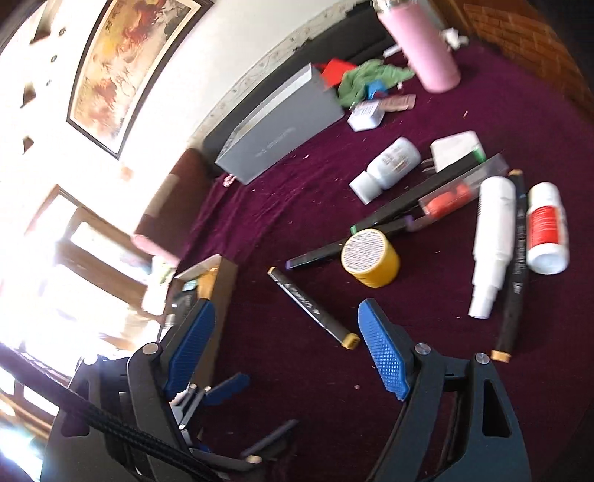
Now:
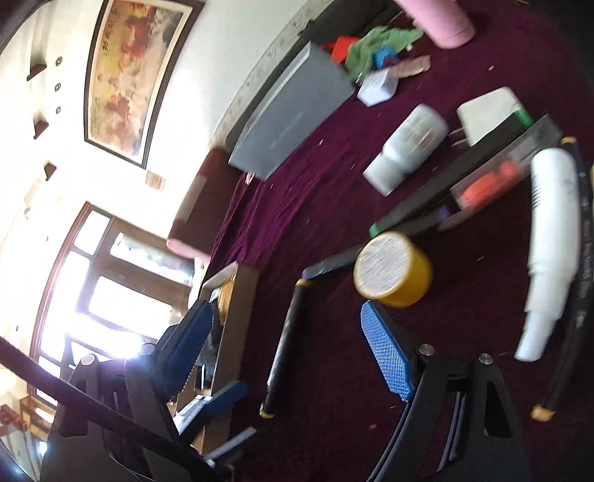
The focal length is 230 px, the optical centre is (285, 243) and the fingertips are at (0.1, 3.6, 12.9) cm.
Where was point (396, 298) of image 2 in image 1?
[373, 276]
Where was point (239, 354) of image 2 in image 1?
[216, 341]
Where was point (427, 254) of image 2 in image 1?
[395, 248]
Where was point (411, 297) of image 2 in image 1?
[384, 277]
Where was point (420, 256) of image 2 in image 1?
[391, 248]
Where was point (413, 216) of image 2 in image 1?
[386, 220]
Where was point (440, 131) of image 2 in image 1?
[414, 159]
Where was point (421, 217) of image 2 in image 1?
[392, 221]
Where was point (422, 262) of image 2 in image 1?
[393, 252]
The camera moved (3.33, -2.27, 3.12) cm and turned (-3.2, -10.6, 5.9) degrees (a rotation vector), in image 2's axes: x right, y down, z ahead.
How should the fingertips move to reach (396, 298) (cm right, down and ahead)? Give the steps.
Same point in image 1: (373, 276)
Lens distortion: too large to triangulate
Estimated depth ≈ 11.2 cm
Right of the camera ≈ 6.1 cm
Down from the camera ≈ 3.0 cm
Offset = (right, down, depth) - fingertips = (6.1, 3.0, 11.2) - (0.1, 3.6, 12.9) = (6.0, -0.6, -1.7) cm
Would the fingertips close on that exact spot? no
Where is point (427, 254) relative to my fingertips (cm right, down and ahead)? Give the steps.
Same point in image 1: (395, 248)
Lens distortion: too large to triangulate
Estimated depth ≈ 12.6 cm
Right of the camera ≈ 9.1 cm
Down from the camera ≈ 0.7 cm
Offset = (right, down, depth) - fingertips = (9.1, 0.7, 12.6) - (0.1, 3.6, 12.9) = (9.0, -2.9, -0.3) cm
Would the fingertips close on that exact spot? no
